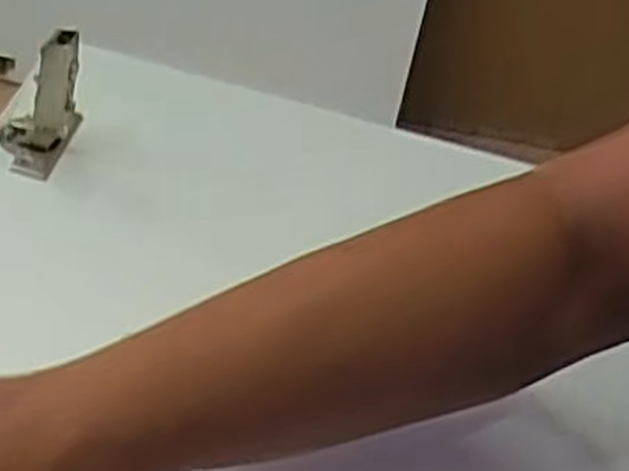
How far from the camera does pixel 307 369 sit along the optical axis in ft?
1.110

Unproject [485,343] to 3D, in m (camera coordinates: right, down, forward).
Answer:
(0.059, 0.041, 0.363)

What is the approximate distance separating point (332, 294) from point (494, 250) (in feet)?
0.197

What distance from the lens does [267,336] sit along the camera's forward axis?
331 mm

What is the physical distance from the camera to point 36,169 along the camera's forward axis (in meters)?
0.494

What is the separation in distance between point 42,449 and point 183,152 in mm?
287

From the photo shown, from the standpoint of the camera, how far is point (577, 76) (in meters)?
1.379

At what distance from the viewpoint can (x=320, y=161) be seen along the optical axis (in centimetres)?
57.4

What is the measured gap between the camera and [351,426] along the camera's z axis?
357 millimetres

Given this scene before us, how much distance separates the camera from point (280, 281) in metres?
0.361

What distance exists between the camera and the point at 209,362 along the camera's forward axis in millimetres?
321

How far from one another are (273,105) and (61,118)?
139 millimetres

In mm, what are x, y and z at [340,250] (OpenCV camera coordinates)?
(7, 7, 369)

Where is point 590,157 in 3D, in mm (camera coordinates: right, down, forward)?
(92, -25, 372)

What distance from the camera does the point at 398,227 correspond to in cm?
38.2
